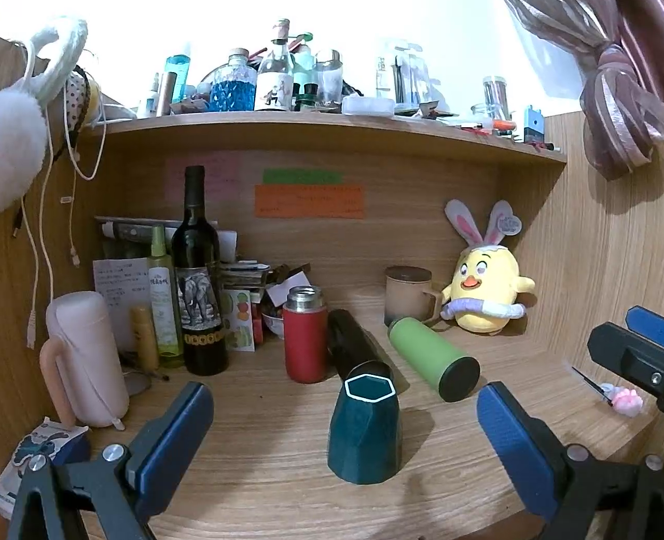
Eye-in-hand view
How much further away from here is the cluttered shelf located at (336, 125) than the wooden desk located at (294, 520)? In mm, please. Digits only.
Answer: 174
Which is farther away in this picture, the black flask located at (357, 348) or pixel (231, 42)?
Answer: pixel (231, 42)
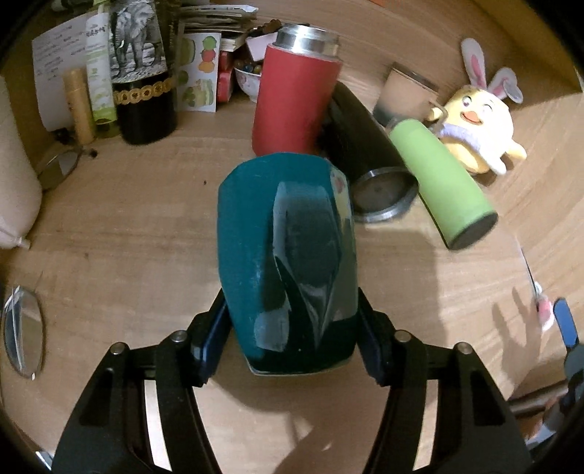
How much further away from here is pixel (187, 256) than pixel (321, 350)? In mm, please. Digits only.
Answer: 56
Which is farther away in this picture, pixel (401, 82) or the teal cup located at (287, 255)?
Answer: pixel (401, 82)
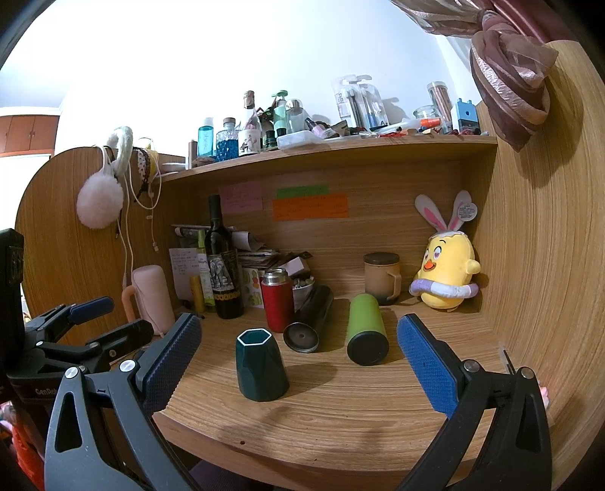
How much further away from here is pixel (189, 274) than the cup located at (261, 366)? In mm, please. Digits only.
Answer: 316
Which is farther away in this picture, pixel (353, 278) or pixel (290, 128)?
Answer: pixel (353, 278)
